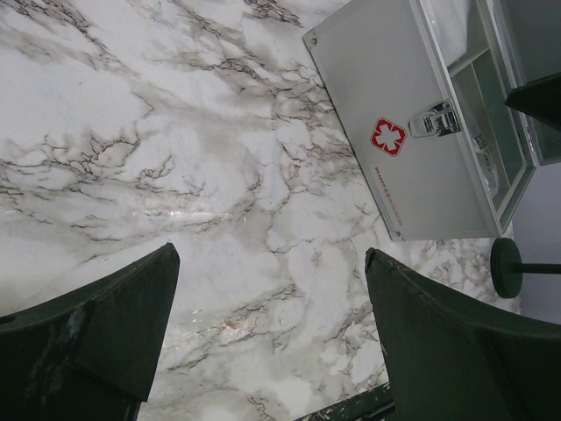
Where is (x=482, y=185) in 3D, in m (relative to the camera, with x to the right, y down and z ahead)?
(0.179, -0.026, 0.305)

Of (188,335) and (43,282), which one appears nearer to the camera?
(43,282)

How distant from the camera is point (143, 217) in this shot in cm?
23.4

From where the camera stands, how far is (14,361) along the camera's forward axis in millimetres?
61

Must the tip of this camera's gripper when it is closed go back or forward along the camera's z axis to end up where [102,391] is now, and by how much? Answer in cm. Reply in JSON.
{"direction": "back", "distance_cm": 5.9}

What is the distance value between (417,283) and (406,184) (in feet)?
0.903

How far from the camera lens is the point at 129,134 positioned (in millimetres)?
233

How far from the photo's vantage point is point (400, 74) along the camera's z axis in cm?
30.3

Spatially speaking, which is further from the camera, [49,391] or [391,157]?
[391,157]

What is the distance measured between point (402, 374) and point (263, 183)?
21.7cm

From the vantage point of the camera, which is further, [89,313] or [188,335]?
[188,335]

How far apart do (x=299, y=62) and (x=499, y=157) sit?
0.267 metres

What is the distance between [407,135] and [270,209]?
150 millimetres

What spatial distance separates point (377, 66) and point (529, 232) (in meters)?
0.578

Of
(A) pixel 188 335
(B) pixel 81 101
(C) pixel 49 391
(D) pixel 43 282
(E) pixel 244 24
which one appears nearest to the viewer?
(C) pixel 49 391

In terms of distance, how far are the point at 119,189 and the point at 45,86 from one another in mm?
74

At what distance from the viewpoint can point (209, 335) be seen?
257 mm

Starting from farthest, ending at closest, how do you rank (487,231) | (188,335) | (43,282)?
(487,231) > (188,335) > (43,282)

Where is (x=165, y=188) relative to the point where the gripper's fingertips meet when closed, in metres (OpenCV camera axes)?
(-0.078, -0.038, 0.097)

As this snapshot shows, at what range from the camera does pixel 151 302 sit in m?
0.122

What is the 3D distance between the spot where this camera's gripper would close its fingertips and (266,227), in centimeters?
15.0

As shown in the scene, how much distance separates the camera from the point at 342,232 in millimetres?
359

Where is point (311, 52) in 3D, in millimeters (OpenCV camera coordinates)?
(29, -166, 350)

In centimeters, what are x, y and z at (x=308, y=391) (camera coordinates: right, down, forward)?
(2.4, 16.1, 31.1)

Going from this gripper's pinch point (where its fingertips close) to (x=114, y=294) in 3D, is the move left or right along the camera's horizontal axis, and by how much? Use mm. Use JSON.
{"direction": "left", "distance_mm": 41}

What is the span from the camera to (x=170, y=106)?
254mm

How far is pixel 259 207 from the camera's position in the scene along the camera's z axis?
0.296 m
